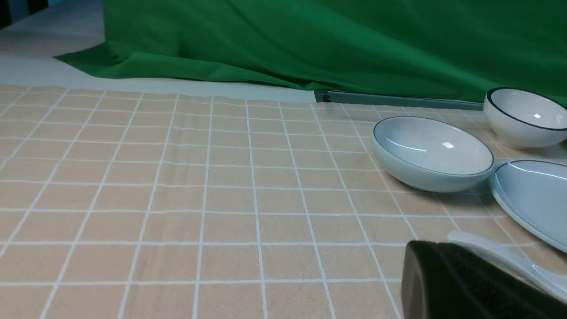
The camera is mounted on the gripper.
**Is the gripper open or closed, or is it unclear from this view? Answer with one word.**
Unclear

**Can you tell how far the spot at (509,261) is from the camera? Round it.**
Somewhere near 14 inches.

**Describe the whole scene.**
A beige tiled surface with pale grid lines fills most of the view, with white dishes grouped on the right side. A green cloth hangs along the back. A dark part, likely of the gripper, shows at the bottom right edge.

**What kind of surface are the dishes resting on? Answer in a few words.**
A beige tiled surface

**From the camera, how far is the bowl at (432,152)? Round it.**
About 19 inches from the camera.

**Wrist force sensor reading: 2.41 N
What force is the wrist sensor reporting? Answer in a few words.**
2.41 N

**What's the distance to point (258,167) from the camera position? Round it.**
Close to 17 inches.

